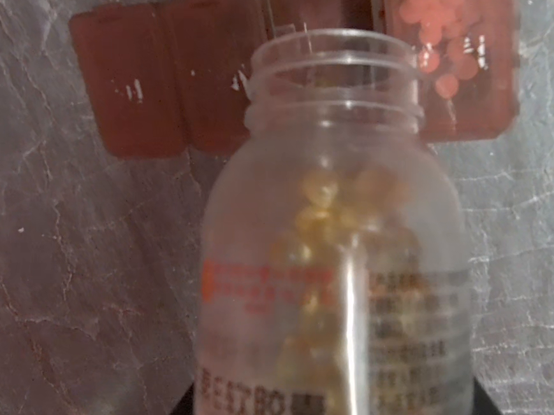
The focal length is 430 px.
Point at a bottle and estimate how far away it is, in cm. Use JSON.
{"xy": [334, 361], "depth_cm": 5.9}
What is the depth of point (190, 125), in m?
0.119
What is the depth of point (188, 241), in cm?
16.5
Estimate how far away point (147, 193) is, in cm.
16.1
